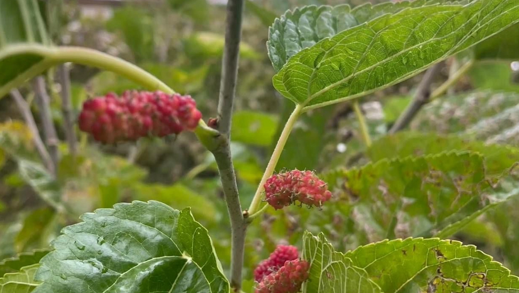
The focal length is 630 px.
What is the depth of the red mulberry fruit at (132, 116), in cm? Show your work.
Opposite edges: (78, 123), (196, 106)
Actual size: about 2.6 cm
Apparent size = sqrt((196 - 78)^2 + (123 - 106)^2) = 119 px
Distance from the camera = focal length * actual size / apparent size = 630 * 2.6 / 119 = 13.8 cm
